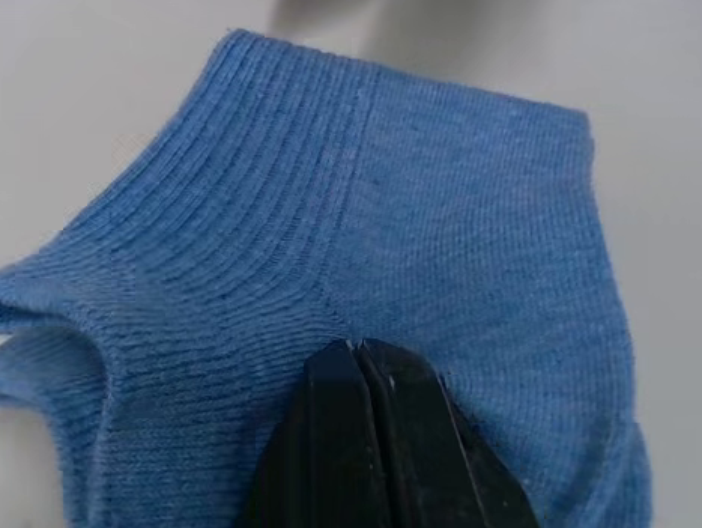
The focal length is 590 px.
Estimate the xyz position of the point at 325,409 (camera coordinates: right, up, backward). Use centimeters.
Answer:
(-0.3, -1.7, -7.0)

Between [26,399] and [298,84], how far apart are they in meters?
0.08

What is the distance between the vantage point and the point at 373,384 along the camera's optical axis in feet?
0.26

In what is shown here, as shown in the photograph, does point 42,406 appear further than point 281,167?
No

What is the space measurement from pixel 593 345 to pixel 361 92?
6.7 centimetres

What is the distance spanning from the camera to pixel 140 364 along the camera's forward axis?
0.07 m

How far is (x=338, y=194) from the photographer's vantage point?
115 mm

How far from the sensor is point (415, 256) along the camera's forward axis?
0.11 m

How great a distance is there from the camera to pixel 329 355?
3.51 inches

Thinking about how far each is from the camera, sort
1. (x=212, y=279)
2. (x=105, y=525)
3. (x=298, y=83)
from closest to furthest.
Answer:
(x=105, y=525)
(x=212, y=279)
(x=298, y=83)

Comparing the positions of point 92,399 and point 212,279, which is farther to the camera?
point 212,279

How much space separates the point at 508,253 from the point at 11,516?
3.67 inches

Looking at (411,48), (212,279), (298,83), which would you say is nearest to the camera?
(212,279)

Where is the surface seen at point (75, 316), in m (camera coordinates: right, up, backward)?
(-0.036, -0.007, -0.075)

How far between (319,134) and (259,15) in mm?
75

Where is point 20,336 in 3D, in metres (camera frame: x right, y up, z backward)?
(-0.048, -0.010, -0.082)

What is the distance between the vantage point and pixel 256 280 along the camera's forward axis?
0.330 ft

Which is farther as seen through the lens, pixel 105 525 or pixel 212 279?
pixel 212 279

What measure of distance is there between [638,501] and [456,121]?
0.257 feet

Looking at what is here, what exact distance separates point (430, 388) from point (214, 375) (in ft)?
0.10

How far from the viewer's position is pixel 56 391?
7.1 cm

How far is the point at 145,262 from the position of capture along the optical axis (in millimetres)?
95

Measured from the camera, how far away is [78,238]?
95 millimetres
